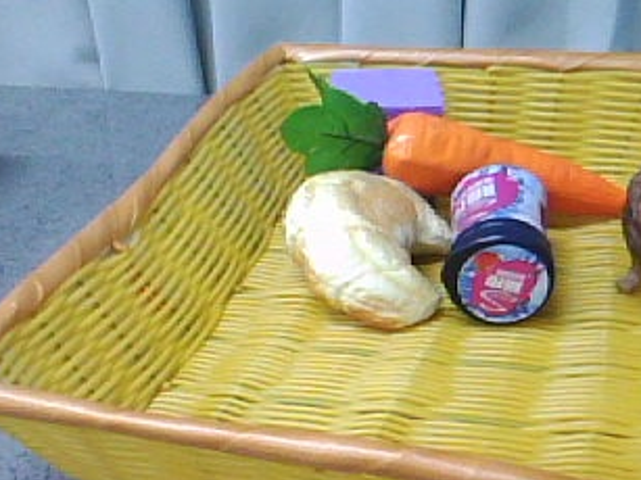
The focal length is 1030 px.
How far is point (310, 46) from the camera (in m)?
0.619
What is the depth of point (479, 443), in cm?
39.7
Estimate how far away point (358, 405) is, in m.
0.420
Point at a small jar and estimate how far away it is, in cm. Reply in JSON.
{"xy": [497, 272], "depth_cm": 45.5}
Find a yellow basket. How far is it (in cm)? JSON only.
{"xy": [163, 360], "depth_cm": 44.5}
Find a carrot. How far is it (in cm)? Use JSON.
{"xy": [433, 151], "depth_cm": 51.5}
